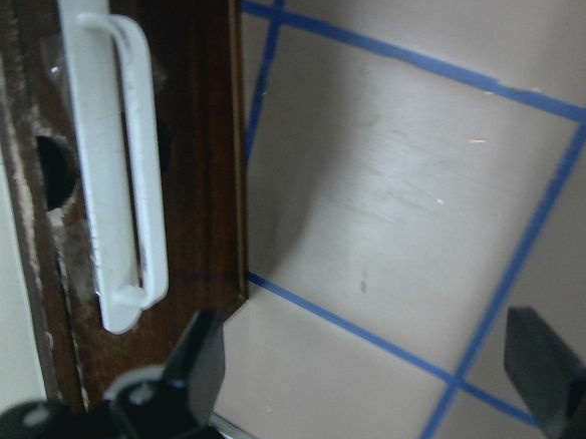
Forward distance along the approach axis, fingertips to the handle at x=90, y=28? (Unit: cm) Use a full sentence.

Only counting the approach direction, the handle at x=90, y=28 is forward of the fingertip plane by 9.7 cm.

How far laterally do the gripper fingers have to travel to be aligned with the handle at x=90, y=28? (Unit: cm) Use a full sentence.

The left/right gap between the gripper fingers and the handle at x=90, y=28 measures 13.3 cm to the left.

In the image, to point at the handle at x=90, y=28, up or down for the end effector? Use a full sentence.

For the fingers to point right at the handle at x=90, y=28, the wrist-cam view says move up.

